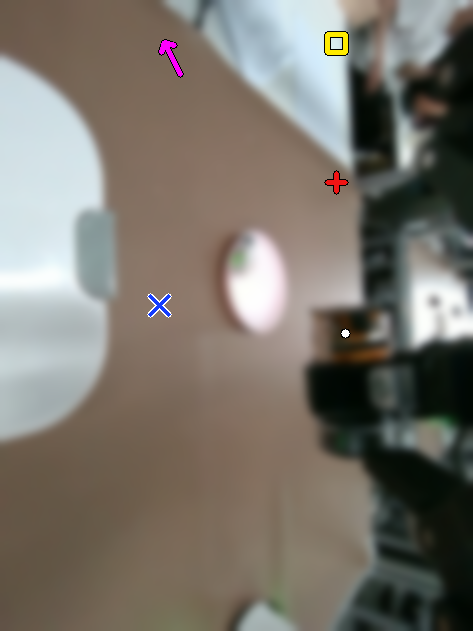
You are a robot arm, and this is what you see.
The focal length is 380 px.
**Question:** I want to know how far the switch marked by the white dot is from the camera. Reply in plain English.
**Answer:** The depth is 6.0in.

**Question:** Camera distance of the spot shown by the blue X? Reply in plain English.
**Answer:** Depth: 20.5in.

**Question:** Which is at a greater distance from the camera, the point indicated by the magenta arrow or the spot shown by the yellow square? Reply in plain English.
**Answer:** The more distant is the spot shown by the yellow square.

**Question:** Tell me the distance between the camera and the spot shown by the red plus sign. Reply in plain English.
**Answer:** Around 43.0in.

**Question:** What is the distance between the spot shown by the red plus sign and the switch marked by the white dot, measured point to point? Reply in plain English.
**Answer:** About 40.9in, straight-line.

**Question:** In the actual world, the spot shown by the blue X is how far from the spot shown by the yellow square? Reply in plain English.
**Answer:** Just about 45.2in.

